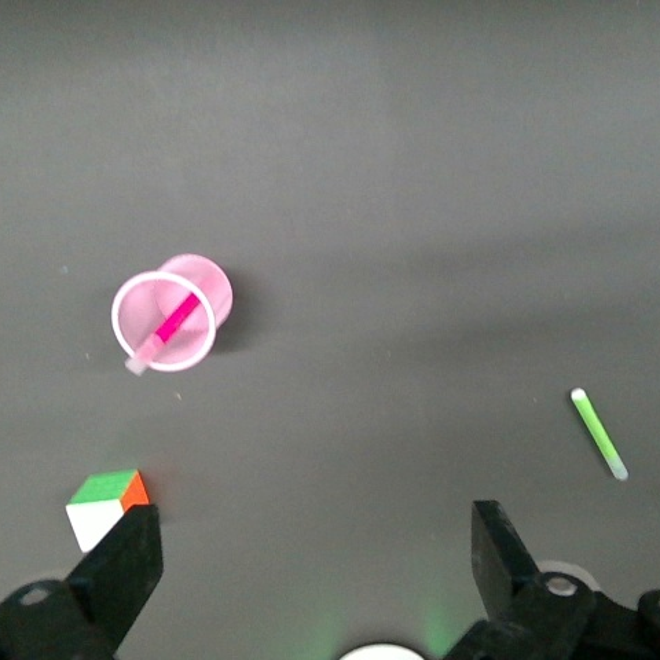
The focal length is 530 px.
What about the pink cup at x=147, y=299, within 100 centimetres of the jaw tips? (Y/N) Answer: Y
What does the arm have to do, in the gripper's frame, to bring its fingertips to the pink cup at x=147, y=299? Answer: left: 19.0 centimetres, up: 6.7 centimetres, forward: 36.3 centimetres
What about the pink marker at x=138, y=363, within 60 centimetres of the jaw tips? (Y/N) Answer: Y
